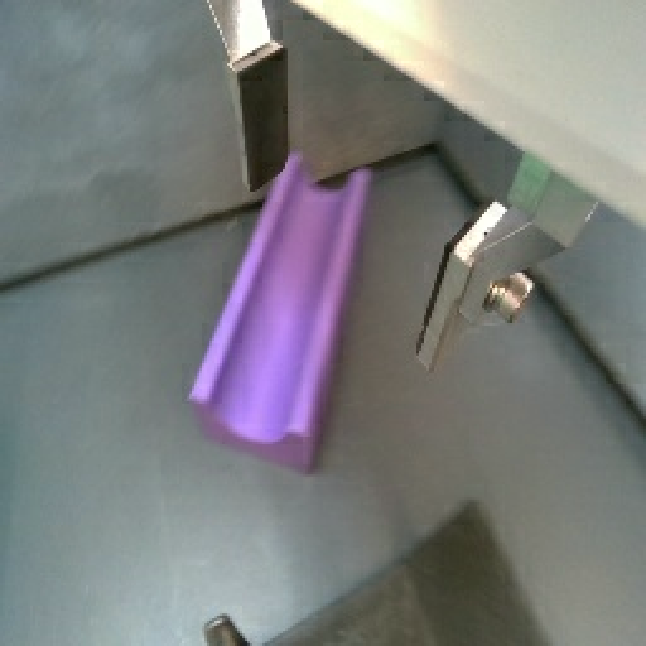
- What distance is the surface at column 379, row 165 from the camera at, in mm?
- Close to 323 mm.
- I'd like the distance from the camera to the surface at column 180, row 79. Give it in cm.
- Roughly 26.7 cm.
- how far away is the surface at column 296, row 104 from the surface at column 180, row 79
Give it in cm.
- 8.1 cm
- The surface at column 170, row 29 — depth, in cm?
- Roughly 26.2 cm from the viewpoint.
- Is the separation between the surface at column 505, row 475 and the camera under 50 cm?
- Yes.
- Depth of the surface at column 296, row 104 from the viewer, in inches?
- It's 11.4 in away.
